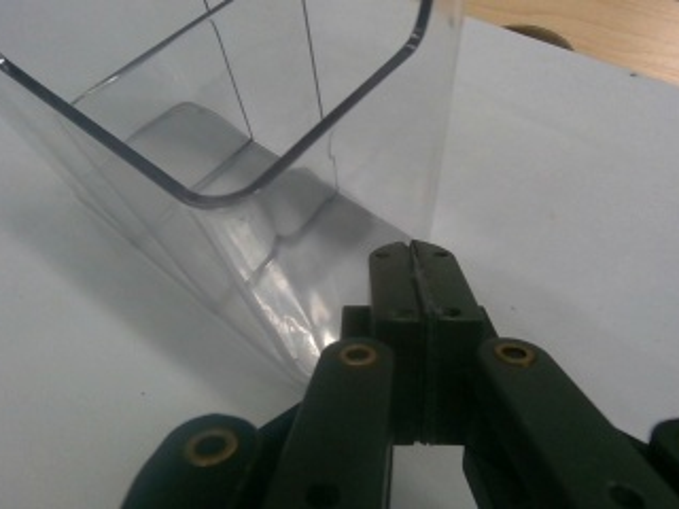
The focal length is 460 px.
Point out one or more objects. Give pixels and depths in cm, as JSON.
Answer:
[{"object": "box", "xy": [236, 168], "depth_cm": 17.8}]

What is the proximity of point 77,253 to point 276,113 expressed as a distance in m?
0.091

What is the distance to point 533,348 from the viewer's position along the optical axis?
7.0 cm

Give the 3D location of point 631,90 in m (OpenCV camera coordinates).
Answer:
(0.120, -0.068, 0.182)

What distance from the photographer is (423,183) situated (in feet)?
0.557

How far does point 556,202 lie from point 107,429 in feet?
0.519

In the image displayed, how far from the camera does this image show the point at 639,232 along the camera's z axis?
14.8cm

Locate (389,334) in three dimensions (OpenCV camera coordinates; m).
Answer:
(0.008, 0.013, 0.077)

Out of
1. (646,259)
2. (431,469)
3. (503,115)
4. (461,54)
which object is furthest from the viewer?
(461,54)

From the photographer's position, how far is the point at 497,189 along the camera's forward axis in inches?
6.38

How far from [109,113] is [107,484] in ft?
0.460

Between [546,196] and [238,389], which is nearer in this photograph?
[238,389]

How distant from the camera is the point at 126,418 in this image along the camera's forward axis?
13.3cm

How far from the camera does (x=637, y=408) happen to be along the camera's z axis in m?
0.121

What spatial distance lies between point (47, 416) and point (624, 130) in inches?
8.58

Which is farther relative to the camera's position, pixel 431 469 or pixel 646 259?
pixel 646 259

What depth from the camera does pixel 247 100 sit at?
0.645 ft

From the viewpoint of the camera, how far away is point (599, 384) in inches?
4.93
